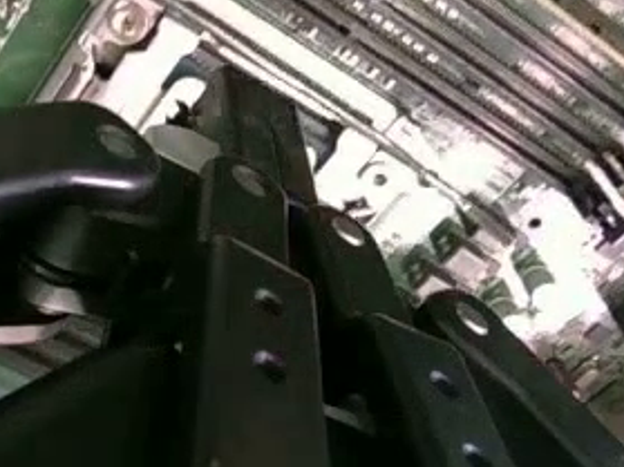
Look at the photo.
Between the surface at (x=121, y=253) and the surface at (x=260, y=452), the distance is 4 cm.
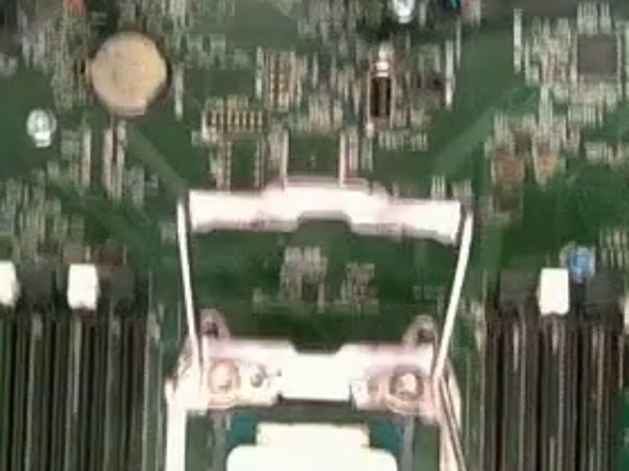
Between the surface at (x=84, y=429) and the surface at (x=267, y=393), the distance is 5 cm.
